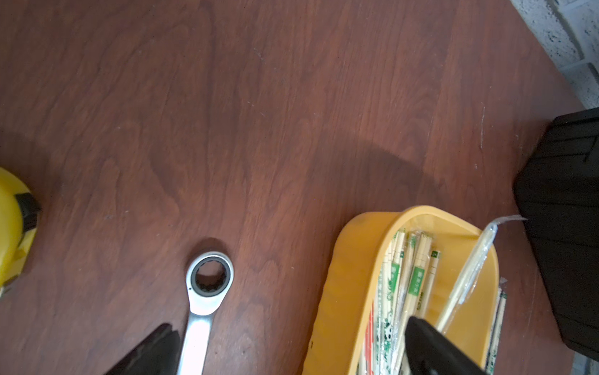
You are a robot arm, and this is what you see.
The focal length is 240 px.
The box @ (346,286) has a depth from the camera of 178 mm.
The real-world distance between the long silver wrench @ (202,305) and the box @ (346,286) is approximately 101 mm.
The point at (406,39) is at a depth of 258 mm.
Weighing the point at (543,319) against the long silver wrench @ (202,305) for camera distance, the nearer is the long silver wrench @ (202,305).
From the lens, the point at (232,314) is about 180 mm away.
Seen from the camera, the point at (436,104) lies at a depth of 283 mm.
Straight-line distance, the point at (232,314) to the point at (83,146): 141 mm.
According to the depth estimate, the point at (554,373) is 465 mm from the camera.
